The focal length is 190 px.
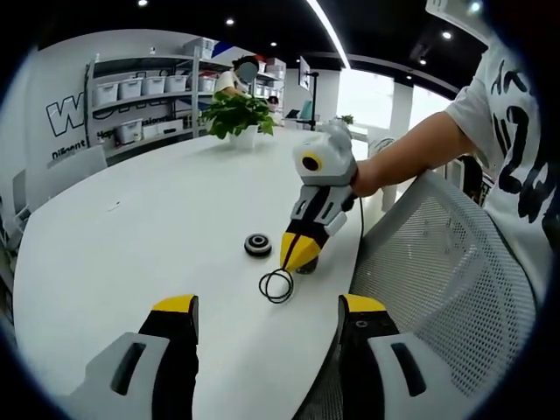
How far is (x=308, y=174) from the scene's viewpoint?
0.247 metres

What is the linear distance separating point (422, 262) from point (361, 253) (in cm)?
15.5

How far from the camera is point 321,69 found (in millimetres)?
4183

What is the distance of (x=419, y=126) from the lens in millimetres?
221

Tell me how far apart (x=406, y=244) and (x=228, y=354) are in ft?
0.930

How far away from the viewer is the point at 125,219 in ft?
1.116

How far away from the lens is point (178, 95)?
1755 millimetres

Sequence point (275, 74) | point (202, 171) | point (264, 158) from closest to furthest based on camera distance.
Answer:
point (202, 171) < point (264, 158) < point (275, 74)

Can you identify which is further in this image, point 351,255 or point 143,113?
point 143,113

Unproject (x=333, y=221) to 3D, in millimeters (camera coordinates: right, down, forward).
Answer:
(66, 9, 212)

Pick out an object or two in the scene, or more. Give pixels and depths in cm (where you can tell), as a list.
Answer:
- rings (276, 286)
- mesh chair (438, 262)
- wheel (257, 246): 27.9 cm

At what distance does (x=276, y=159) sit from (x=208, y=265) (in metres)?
0.580

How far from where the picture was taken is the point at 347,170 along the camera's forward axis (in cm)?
21.6

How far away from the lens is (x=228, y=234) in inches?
12.87

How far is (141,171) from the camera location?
0.624m

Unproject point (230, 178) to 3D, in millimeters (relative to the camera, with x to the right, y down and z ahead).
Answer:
(-146, -112, 554)

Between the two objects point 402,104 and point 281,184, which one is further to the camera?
point 402,104

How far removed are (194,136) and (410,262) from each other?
2741mm
